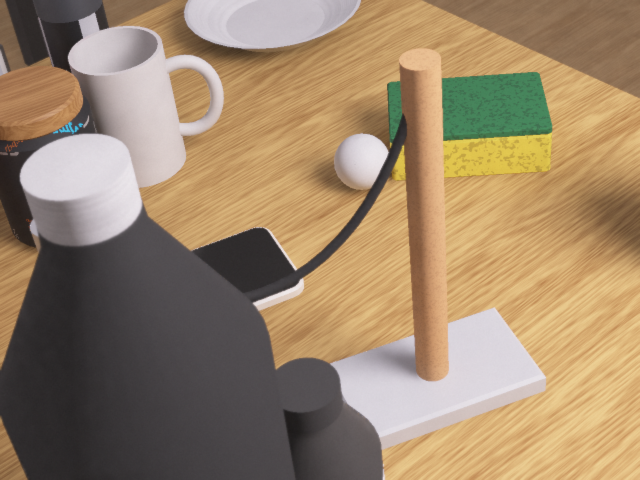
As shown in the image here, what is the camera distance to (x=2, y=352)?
688 millimetres

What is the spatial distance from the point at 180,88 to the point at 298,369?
500 millimetres

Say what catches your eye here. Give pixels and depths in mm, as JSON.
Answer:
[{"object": "ball", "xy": [360, 160], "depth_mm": 751}]

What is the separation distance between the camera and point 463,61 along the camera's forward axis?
896 mm

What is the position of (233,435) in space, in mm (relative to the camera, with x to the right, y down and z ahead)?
(-26, 59, 325)

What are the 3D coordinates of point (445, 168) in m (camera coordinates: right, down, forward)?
(0.089, -0.051, 0.772)

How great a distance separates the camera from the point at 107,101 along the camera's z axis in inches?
29.80

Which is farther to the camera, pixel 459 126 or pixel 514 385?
pixel 459 126

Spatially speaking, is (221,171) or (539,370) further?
(221,171)

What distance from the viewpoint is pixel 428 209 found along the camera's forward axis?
1.750ft

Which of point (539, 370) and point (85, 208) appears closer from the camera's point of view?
point (85, 208)

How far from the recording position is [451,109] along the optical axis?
0.776 m

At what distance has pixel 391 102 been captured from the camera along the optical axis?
0.790 metres

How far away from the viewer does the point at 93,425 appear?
31.0cm

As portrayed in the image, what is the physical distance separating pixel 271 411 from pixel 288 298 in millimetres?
352

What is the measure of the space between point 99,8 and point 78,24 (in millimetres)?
22

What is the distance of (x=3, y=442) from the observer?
631 mm

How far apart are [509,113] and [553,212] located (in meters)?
0.079
